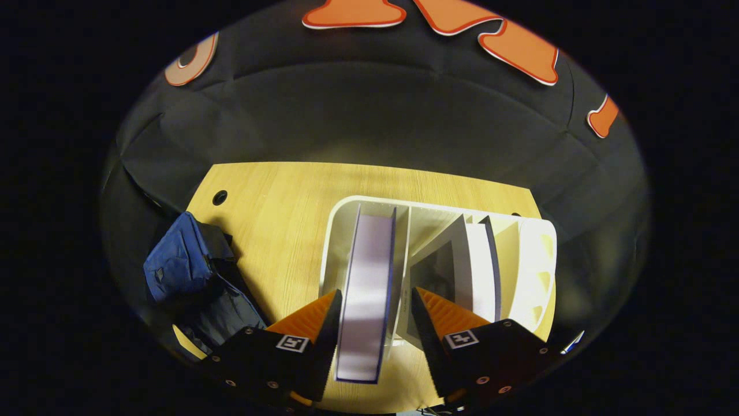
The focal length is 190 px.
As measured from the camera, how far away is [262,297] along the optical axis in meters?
0.294

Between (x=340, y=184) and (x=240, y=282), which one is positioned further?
(x=340, y=184)

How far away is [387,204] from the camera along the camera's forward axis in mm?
207

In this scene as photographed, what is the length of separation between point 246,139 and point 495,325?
53.1cm

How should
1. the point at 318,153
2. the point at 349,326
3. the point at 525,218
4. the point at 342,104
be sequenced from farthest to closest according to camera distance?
the point at 318,153 > the point at 342,104 > the point at 525,218 > the point at 349,326

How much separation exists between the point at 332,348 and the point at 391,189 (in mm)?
405

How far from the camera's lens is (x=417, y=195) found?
1.455 ft

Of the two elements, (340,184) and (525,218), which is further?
(340,184)

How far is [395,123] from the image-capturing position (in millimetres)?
302

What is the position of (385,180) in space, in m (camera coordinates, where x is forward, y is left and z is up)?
(0.461, -0.038, 0.092)

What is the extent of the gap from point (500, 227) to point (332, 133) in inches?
14.49

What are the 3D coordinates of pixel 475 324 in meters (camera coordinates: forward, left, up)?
(0.075, -0.060, -0.073)

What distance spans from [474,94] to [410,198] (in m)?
0.302

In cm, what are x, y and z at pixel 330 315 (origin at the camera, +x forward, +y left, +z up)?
(10.5, 2.7, -7.8)

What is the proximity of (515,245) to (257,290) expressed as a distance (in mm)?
468

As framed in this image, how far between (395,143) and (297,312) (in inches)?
14.78

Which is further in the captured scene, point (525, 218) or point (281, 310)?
point (281, 310)

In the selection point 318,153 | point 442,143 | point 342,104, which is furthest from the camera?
point 318,153

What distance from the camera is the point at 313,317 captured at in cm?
9.7

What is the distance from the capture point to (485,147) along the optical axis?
1.052ft

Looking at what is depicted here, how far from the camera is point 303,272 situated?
13.16 inches

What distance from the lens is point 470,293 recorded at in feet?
0.368

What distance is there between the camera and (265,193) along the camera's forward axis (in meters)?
0.417
